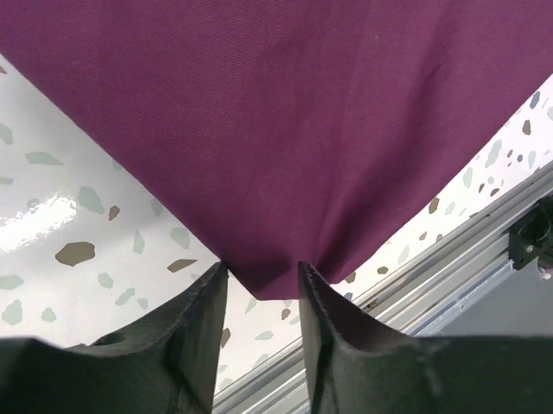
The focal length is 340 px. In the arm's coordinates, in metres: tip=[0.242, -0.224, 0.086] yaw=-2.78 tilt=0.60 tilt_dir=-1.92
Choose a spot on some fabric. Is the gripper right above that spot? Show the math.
Fabric: at (295, 128)
Going straight down, the gripper lands at: (259, 259)
Offset right in the picture: about 0.020 m
Offset up in the picture: about 0.056 m
Picture right, in the arm's axes = (cos(yaw), sin(yaw)) = (cos(-2.78), sin(-2.78)) = (-0.935, -0.354)
Picture up, in the arm's axes = (-sin(yaw), cos(yaw)) = (0.354, -0.935)
Move = offset right * picture right + offset up * picture up = 0.020 * (-0.935, -0.354) + 0.056 * (0.354, -0.935) = (0.001, -0.059) m
New position = tip + move = (0.242, -0.224) + (0.001, -0.059) = (0.243, -0.283) m
Distance to move = sqrt(0.001^2 + (-0.059)^2) = 0.059 m
Lined up (within 0.02 m)? 0.059 >= 0.02, so no
